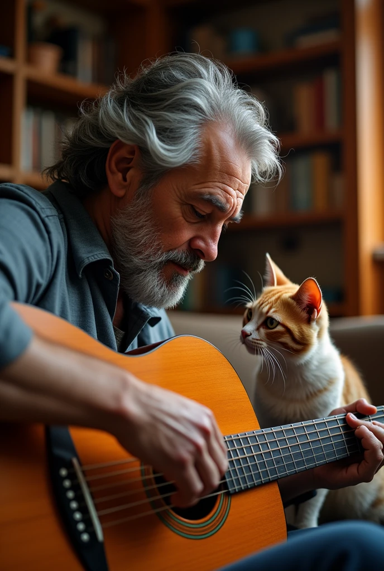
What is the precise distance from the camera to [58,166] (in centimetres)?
132

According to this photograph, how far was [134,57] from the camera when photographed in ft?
10.6

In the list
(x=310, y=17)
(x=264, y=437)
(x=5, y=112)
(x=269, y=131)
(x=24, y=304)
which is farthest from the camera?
(x=310, y=17)

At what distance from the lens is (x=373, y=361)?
172 centimetres

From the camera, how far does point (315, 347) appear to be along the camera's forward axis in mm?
1363

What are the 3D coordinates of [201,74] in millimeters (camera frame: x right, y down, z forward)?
(21, -453, 1188)

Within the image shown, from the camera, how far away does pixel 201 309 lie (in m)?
3.37

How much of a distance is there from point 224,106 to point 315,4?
248 cm

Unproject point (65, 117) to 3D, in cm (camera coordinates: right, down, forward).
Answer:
(-72, -95, 312)

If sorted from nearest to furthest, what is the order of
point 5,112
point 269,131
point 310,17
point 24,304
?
1. point 24,304
2. point 269,131
3. point 5,112
4. point 310,17

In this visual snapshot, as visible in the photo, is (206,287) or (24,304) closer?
(24,304)

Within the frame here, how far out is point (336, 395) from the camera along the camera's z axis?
1.33 m

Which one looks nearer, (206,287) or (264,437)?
(264,437)

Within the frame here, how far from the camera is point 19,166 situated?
2.67 metres

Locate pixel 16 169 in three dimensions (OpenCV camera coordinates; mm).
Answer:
(-843, -556, 2654)

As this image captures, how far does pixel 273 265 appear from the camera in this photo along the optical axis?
156 cm

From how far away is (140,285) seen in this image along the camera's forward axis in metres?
1.17

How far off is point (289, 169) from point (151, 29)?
114cm

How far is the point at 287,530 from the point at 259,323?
0.47 meters

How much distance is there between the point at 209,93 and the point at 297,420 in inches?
30.0

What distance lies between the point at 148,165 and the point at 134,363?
44 cm

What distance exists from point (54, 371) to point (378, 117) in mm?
2809
